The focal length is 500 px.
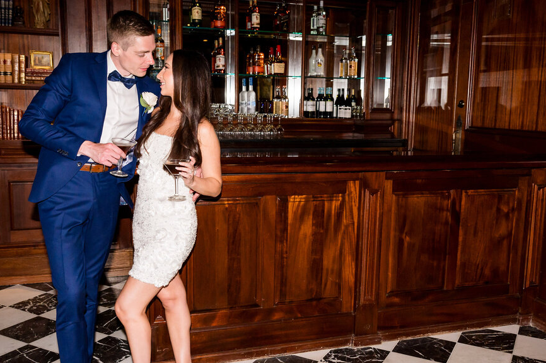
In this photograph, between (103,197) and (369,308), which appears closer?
(103,197)

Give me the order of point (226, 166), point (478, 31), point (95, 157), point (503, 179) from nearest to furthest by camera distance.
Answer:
point (95, 157) < point (226, 166) < point (503, 179) < point (478, 31)

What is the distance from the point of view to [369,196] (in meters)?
3.05

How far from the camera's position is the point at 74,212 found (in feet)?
7.28

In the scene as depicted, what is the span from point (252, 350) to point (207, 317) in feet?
1.14

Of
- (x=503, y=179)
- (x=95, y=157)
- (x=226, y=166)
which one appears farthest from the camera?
(x=503, y=179)

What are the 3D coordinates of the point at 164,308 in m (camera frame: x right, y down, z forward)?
(-0.56, 0.66, 2.64)

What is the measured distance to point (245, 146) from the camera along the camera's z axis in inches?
186

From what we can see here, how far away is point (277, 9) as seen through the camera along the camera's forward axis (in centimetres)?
530

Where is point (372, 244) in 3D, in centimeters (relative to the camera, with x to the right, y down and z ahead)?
(62, 39, 309)

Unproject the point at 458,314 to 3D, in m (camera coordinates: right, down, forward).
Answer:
(1.26, 0.91, 3.37)

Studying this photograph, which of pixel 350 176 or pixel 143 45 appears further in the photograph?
pixel 350 176

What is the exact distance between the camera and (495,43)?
400cm

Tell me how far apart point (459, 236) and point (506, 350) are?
761 mm

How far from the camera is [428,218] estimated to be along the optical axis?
3.21 meters

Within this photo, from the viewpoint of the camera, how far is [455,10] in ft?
15.2

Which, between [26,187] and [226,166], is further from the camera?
[26,187]

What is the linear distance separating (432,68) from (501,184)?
6.73 ft

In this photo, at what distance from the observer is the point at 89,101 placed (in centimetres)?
226

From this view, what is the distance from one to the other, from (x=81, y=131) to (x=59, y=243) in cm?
50

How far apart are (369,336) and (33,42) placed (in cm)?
404

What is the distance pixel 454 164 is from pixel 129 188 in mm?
2020

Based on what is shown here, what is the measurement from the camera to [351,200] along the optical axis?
9.96 ft
